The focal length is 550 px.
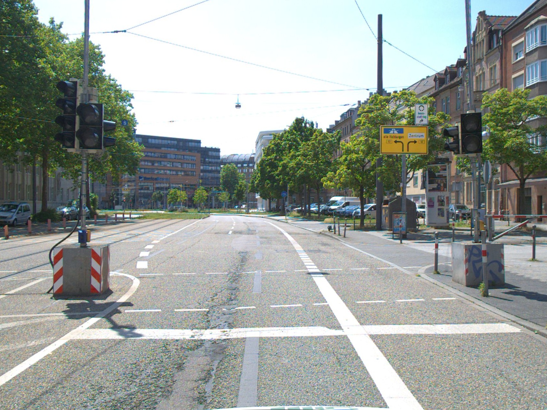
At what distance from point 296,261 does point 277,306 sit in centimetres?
641

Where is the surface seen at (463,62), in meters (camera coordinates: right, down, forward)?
(3.67, -2.63, 10.59)

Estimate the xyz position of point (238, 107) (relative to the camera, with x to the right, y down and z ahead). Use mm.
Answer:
(-3027, -8005, 47654)

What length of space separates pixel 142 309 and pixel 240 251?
10248 mm

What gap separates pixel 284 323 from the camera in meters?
7.24

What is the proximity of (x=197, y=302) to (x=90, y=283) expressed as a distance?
1841mm

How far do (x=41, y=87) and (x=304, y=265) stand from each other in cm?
2994

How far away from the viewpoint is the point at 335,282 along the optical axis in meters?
11.0

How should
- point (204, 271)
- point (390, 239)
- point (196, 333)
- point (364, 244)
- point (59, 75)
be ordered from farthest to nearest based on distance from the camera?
point (59, 75), point (390, 239), point (364, 244), point (204, 271), point (196, 333)

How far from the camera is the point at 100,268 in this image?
9168 mm

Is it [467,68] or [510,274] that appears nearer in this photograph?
[467,68]

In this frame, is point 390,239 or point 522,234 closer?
point 390,239

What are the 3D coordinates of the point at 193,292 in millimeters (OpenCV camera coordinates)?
(-1416, 1480, 9790)

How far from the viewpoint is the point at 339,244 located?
74.3ft

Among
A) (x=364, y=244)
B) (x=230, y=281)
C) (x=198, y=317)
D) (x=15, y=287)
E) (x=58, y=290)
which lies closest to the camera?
(x=198, y=317)

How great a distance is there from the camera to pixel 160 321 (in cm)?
742

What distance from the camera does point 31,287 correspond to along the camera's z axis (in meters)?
10.4

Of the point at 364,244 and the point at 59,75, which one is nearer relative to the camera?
the point at 364,244

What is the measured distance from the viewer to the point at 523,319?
293 inches

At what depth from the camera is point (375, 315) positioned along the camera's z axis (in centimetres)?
772

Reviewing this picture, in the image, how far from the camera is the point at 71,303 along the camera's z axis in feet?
28.8

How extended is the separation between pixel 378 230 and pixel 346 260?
16.1 metres

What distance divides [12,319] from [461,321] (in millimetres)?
6010
